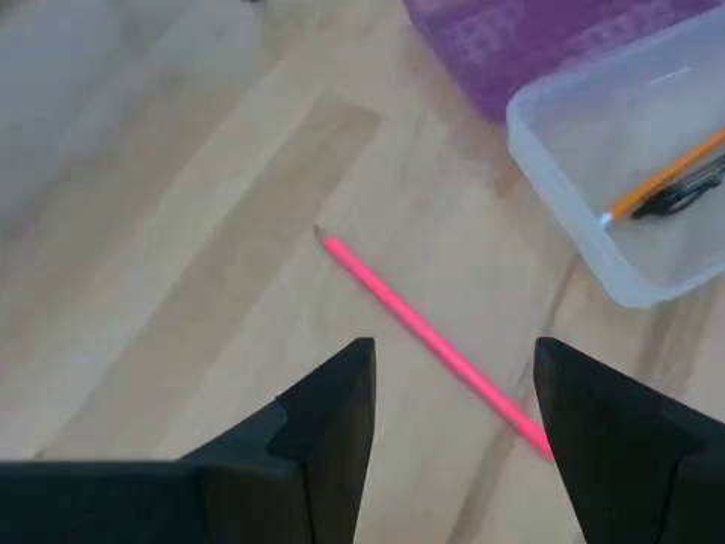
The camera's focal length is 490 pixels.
the pink pencil @ (432, 340) offset from the gripper tips along pointing direction: 121mm
the pink pencil @ (432, 340) sideways distance from gripper: left 1mm
